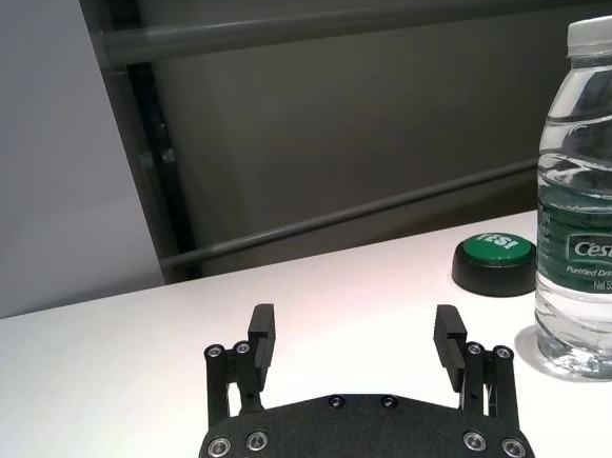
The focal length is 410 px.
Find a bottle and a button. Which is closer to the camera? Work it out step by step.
Bottle: pixel (595, 206), depth ≈ 24.5 cm
Button: pixel (495, 262), depth ≈ 38.1 cm
Comparison: 24.5 < 38.1
Closer to the camera: bottle
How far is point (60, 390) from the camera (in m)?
0.362
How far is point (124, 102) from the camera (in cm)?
63.4
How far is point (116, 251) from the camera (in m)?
0.544
